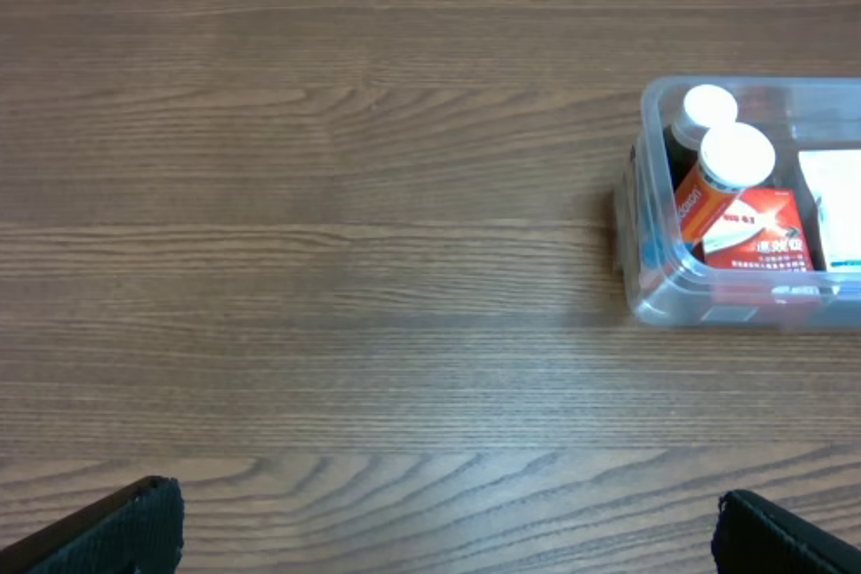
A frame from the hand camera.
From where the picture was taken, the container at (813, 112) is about 349 mm away.
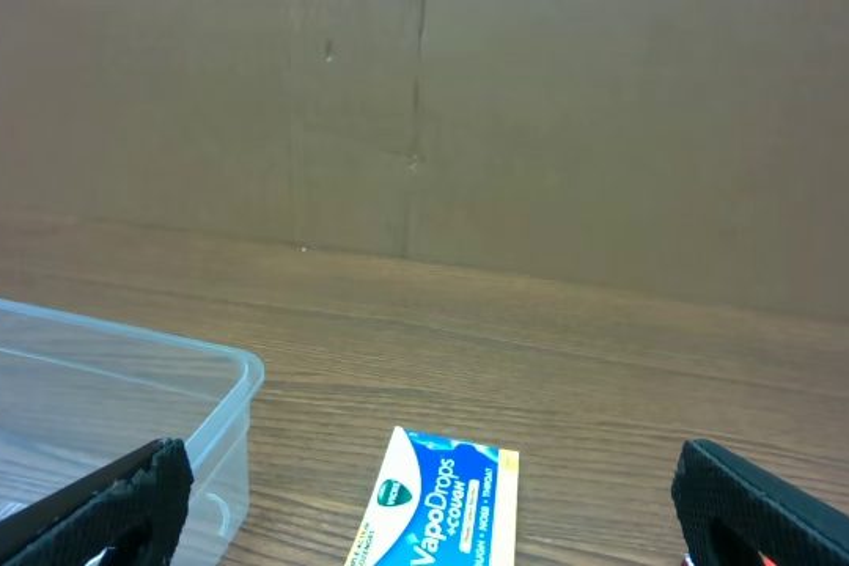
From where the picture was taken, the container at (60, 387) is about 312 mm away.
